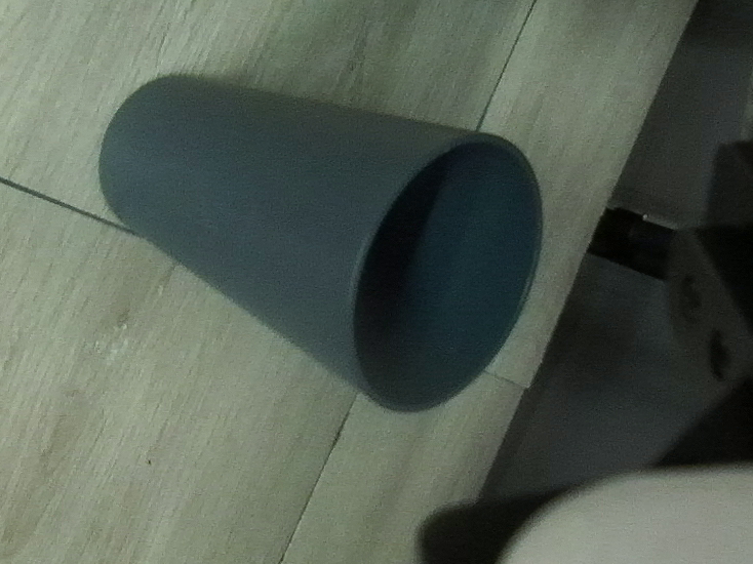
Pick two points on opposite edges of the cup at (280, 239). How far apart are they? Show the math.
Physical size ≈ 15.6 cm
Endpoints: (108, 204), (526, 289)
Size in the image = √((526 − 108)² + (289 − 204)²) = 427 px
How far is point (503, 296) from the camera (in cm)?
36.3
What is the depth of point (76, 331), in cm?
42.6
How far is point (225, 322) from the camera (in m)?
0.48
